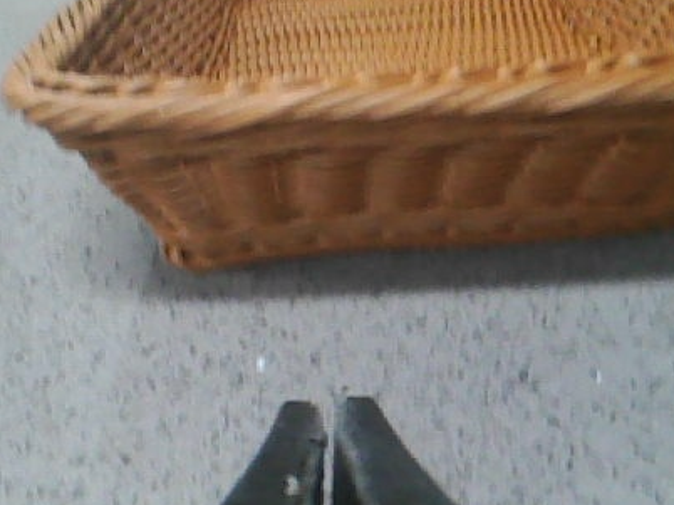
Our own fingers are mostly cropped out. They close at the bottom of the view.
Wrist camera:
### Looking at the image, how far left or right of the fingertips is the brown basket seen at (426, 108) (centimeters)? No need to be exact.
3 cm to the right.

### Which way, up or down in the wrist camera picture, should the jaws move so they point straight at the brown basket?
Up.

